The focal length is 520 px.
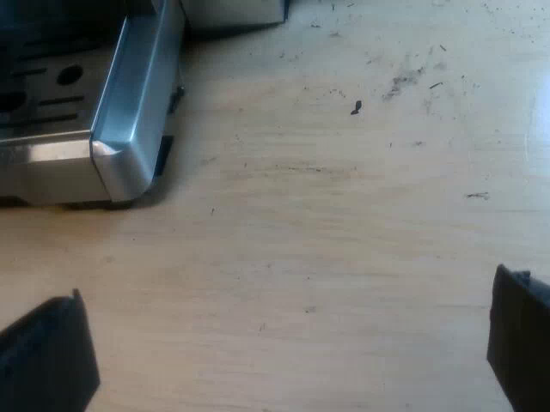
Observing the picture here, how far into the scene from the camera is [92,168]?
1.062 ft

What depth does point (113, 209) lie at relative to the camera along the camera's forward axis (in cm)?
36.5

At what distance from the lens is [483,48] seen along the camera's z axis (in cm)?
37.5

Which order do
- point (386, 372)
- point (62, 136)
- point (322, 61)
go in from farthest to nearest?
1. point (322, 61)
2. point (62, 136)
3. point (386, 372)

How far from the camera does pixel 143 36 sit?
1.211 feet

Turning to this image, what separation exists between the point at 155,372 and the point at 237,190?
126mm

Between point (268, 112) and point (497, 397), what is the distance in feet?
0.783

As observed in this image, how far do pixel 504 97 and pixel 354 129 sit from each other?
0.099 meters

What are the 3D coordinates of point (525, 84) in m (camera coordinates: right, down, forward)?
(0.161, -0.087, 0.351)

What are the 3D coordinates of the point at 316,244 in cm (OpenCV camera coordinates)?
(2.1, 1.8, 31.8)

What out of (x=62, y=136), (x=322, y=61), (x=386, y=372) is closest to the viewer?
(x=386, y=372)

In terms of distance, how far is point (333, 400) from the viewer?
26.8cm

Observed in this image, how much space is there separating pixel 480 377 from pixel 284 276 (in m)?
0.117

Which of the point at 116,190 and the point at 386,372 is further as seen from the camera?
the point at 116,190

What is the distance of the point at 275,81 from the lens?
1.316 ft

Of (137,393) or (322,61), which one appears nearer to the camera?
(137,393)

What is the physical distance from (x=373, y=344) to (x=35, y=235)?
0.793ft

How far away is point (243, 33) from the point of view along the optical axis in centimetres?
43.8

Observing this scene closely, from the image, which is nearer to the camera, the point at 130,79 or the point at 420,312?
the point at 420,312

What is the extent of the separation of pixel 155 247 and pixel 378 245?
143mm

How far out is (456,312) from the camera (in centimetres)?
27.9

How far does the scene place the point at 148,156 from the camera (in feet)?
1.122

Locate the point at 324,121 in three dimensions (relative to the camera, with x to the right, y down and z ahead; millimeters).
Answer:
(29, -66, 370)
